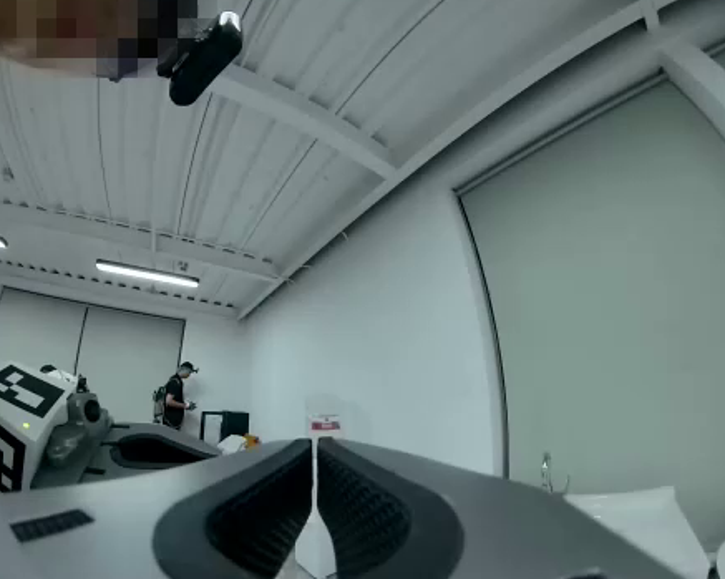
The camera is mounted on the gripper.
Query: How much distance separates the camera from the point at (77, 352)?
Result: ~244 centimeters.
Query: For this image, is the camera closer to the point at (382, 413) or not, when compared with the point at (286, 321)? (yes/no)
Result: Yes.
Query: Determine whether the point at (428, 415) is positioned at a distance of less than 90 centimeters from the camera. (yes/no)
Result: No.
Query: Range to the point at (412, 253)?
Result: ~170 centimeters.
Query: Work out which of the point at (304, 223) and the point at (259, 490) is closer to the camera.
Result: The point at (259, 490).
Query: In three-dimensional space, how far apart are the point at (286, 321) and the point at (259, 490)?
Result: ~309 centimeters.
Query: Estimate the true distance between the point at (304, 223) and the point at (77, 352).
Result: ~439 centimeters.
